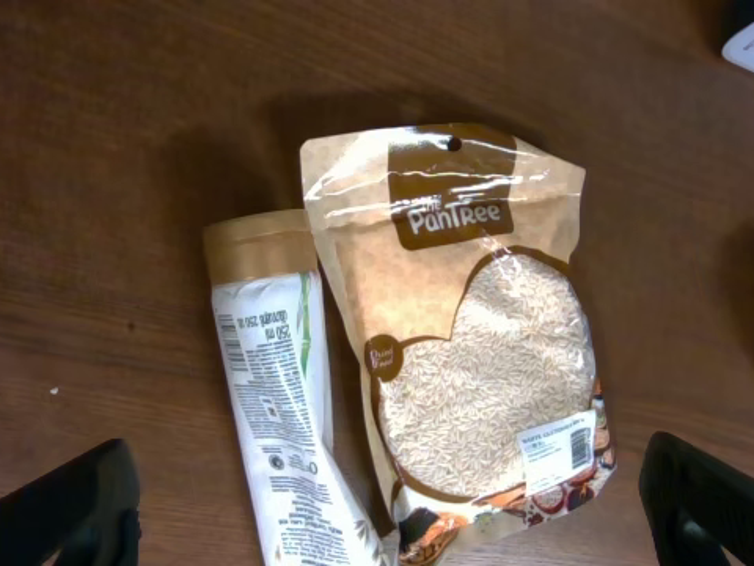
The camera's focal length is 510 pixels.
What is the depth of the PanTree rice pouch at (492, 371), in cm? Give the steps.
Actual span ~ 22.3 cm
Endpoints: (428, 126), (532, 524)
Span in the image = sqrt((532 - 428)**2 + (524 - 126)**2) = 411 px
Distance from the camera = focal length * actual span / span in the image = 510 * 22.3 / 411 = 27.7 cm
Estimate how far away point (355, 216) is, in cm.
26.0
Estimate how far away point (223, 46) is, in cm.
25.2
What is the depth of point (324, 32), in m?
0.268
